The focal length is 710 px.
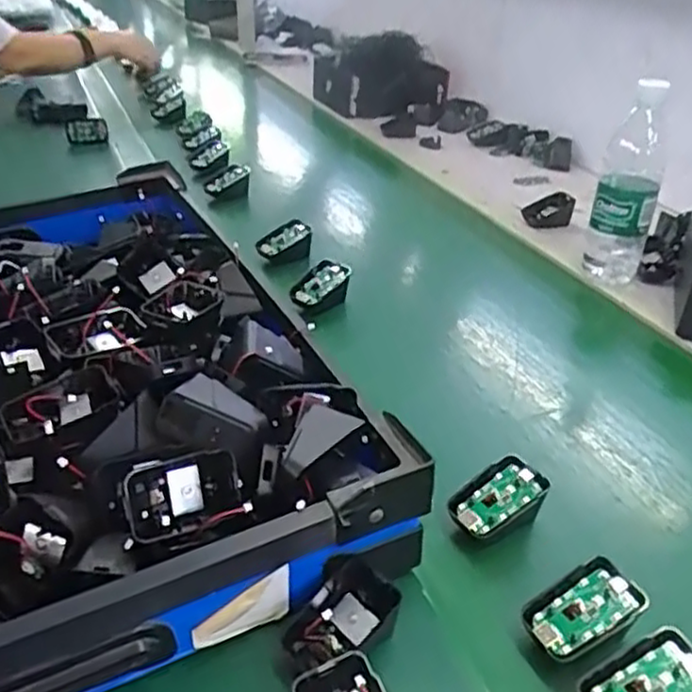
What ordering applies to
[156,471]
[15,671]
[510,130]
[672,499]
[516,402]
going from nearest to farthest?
[15,671] < [156,471] < [672,499] < [516,402] < [510,130]

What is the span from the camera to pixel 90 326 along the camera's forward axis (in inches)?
21.10

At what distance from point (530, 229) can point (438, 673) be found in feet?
2.37

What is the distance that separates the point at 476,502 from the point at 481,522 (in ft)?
0.06

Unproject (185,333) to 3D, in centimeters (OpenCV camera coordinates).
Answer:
(-12.3, -1.0, 54.4)

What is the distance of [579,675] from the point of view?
40.5cm

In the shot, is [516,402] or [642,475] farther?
[516,402]

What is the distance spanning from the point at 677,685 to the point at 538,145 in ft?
3.61

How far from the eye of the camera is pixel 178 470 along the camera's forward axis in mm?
427

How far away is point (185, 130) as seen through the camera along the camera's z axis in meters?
1.29

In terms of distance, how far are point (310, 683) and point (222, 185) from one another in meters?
0.82

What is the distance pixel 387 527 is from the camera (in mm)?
439

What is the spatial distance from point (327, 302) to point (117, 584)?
45.3cm

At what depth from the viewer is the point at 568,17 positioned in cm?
116.9

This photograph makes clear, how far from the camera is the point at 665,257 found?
2.977ft

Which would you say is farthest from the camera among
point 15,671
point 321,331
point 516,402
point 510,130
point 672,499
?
point 510,130

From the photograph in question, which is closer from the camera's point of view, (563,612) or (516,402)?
(563,612)

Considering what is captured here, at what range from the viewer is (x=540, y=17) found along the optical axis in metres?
1.24

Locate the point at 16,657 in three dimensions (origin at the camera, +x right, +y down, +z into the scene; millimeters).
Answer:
(-165, 156, 356)

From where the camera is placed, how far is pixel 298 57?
7.040 ft

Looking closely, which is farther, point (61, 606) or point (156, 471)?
point (156, 471)

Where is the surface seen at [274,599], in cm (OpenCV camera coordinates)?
(-4.3, 15.1, 42.6)

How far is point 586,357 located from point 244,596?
679 millimetres
